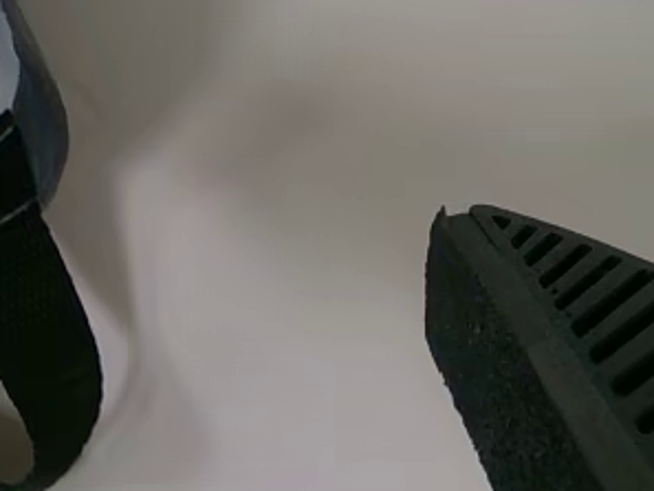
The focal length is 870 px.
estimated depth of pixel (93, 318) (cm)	21.0
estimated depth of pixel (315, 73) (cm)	21.4
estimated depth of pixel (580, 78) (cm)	20.0
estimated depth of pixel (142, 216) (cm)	21.4
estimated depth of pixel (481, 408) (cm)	10.3
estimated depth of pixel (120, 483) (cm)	19.8
